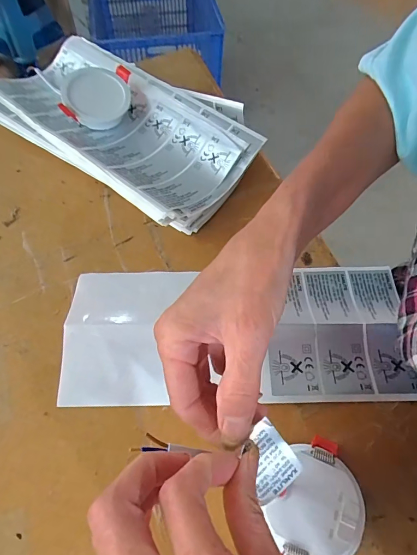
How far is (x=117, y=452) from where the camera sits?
0.276 m

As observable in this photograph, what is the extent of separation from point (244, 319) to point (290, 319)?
5.89 inches

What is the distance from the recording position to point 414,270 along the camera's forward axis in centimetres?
22.3

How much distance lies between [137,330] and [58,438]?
99mm

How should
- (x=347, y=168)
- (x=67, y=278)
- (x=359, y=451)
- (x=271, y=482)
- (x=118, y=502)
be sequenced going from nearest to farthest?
(x=118, y=502) < (x=271, y=482) < (x=347, y=168) < (x=359, y=451) < (x=67, y=278)

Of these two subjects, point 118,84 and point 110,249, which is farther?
point 118,84

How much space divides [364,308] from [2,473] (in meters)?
0.317

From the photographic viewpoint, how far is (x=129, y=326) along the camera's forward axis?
1.026 ft

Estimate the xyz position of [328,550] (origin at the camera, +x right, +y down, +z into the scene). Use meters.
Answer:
(0.072, 0.163, 0.222)

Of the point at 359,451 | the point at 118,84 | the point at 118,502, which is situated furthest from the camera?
the point at 118,84

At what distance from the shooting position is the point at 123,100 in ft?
1.384

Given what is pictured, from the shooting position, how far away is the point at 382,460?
0.270 metres

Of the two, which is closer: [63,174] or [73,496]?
[73,496]

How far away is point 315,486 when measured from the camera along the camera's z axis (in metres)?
0.242

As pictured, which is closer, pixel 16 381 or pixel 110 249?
pixel 16 381

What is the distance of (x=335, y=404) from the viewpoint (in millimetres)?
293

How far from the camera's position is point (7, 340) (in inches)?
12.57

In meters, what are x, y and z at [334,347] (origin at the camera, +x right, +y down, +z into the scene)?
(0.107, 0.059, 0.314)

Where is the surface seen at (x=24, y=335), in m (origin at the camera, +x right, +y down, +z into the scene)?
(-0.159, 0.050, 0.322)

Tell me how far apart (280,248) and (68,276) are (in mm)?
232

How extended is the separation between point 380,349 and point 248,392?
185 millimetres

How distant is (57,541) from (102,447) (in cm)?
6.2

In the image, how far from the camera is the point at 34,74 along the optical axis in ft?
1.553
